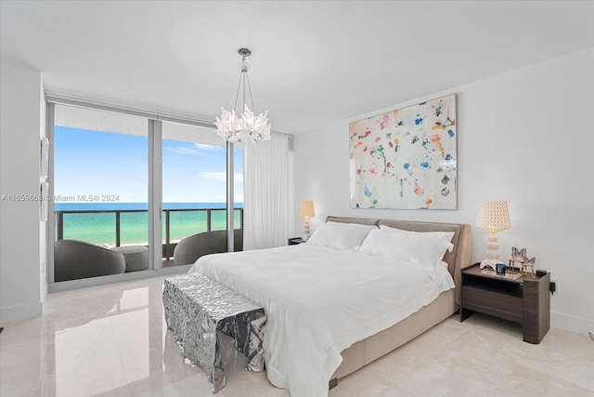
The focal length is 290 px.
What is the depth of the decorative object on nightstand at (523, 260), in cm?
272.7
